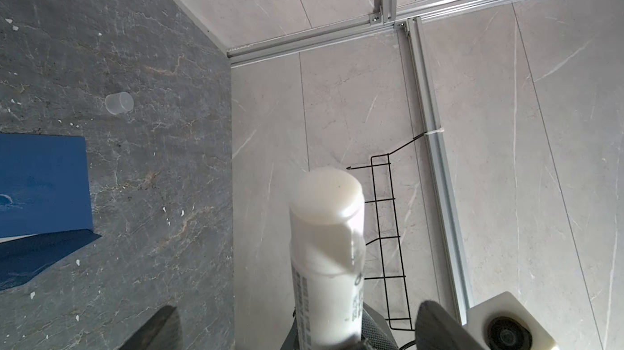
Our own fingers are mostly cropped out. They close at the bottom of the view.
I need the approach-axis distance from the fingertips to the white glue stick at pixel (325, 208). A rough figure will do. Around 1cm
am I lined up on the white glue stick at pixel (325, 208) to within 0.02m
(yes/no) No
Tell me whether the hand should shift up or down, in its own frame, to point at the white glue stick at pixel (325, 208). Up
